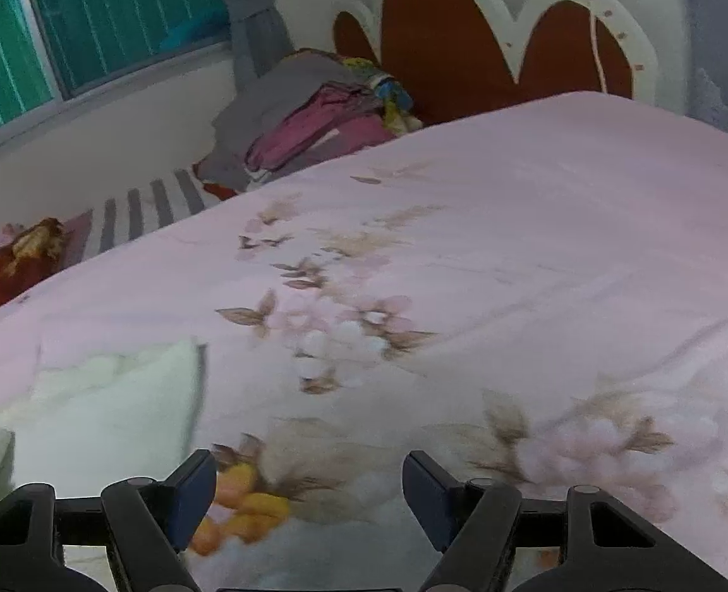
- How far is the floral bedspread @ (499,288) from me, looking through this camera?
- About 307 mm
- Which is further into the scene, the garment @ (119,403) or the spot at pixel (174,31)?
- The spot at pixel (174,31)
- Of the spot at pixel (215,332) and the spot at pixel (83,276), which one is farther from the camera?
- The spot at pixel (83,276)
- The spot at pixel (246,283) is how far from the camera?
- About 374 mm
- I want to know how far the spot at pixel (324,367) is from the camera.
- About 276 mm
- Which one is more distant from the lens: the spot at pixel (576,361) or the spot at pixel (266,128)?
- The spot at pixel (266,128)
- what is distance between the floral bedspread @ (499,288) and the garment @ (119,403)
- About 264 mm
